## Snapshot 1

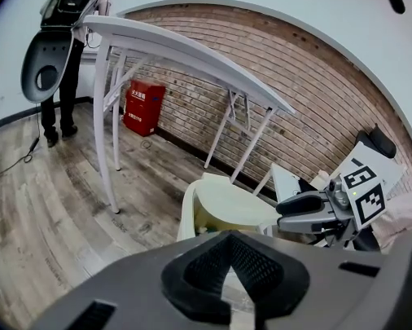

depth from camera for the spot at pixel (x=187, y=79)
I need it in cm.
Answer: 103.1
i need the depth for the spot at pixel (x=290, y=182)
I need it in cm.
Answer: 55.2
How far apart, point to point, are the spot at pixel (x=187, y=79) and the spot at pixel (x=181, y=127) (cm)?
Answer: 47.4
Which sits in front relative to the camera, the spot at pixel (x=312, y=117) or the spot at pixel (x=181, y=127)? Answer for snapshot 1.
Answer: spot at pixel (x=312, y=117)
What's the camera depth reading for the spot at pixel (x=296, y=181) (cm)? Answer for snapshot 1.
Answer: 58.2
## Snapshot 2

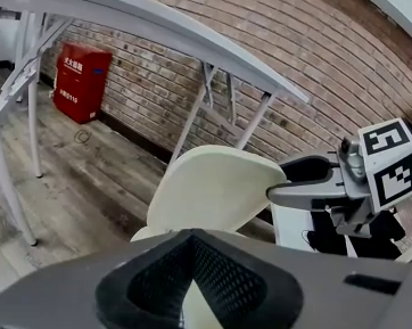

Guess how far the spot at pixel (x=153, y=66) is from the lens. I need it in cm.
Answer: 92.0
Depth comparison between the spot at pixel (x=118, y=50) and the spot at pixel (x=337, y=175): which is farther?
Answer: spot at pixel (x=118, y=50)
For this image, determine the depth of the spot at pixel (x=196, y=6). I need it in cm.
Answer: 70.9
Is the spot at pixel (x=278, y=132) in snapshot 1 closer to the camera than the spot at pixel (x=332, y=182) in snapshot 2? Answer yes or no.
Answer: No.
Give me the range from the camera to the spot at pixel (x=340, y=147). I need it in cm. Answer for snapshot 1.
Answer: 65.3
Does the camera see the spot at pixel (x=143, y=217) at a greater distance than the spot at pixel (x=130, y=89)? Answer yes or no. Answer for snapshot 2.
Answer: No.
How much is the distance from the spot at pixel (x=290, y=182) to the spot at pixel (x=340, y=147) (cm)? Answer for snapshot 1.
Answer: 71.3
